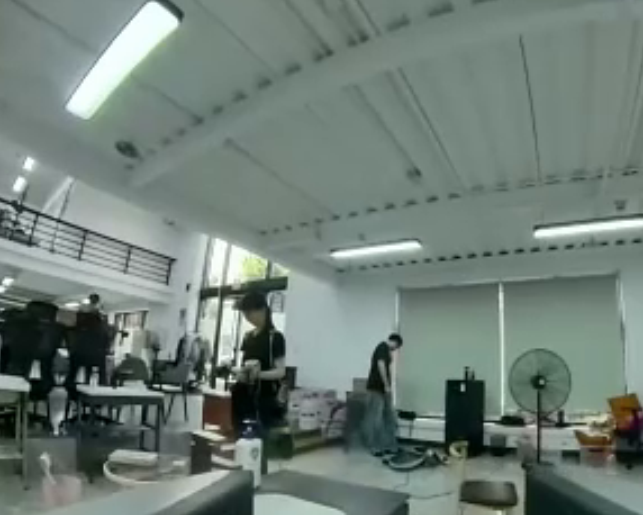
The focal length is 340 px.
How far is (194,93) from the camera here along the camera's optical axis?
8.422 ft

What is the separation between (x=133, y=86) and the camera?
8.237 feet

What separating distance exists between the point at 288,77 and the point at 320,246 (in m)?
3.142

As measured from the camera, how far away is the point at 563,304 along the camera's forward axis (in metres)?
4.266

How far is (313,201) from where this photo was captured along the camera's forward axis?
4090 millimetres

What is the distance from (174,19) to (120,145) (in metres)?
1.318

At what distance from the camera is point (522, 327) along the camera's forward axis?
178.82 inches

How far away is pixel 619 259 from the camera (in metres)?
3.861

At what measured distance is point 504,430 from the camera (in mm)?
3966

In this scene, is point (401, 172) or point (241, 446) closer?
point (241, 446)

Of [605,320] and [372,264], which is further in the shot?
[372,264]

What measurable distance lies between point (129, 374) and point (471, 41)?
4469 millimetres

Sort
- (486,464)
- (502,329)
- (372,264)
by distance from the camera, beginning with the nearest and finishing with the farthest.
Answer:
(486,464) < (502,329) < (372,264)

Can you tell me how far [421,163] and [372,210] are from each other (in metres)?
1.129

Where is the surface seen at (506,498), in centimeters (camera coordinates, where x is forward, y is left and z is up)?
(159.7, -111.3, -151.3)

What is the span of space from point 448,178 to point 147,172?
2.974m

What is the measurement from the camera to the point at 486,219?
152.41 inches

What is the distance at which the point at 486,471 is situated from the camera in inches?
128.52

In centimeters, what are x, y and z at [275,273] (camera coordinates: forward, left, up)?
(773.2, 103.2, -34.2)

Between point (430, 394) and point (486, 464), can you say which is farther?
point (430, 394)

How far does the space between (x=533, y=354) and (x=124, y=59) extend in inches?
189.99

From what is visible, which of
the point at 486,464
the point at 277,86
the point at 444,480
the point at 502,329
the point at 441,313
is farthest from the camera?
the point at 441,313

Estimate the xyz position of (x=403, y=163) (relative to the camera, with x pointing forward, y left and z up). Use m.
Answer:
(3.113, -0.740, 0.899)
